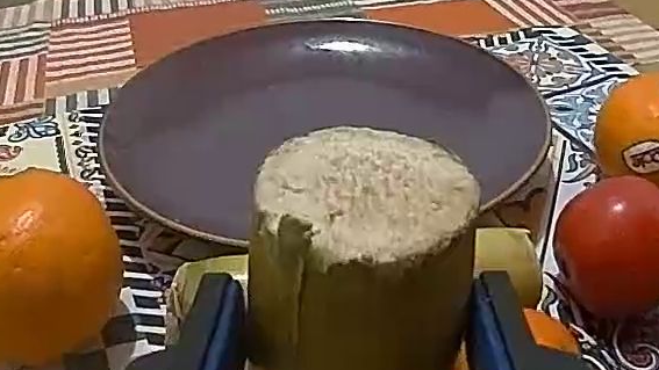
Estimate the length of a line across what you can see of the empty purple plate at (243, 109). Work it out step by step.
Actual size: about 19.7 cm
Edge pixels: (99, 157), (539, 94)
Size in pixels = sqrt((539 - 99)^2 + (157 - 94)^2) = 444 px
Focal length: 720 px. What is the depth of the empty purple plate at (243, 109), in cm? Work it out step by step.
Depth = focal length * actual size / size in pixels = 720 * 19.7 / 444 = 31.9 cm
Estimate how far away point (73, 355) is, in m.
0.21
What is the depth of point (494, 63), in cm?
35.1
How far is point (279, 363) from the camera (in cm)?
10.6
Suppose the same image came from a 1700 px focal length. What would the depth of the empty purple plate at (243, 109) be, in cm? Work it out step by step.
Depth = focal length * actual size / size in pixels = 1700 * 19.7 / 444 = 75.4 cm
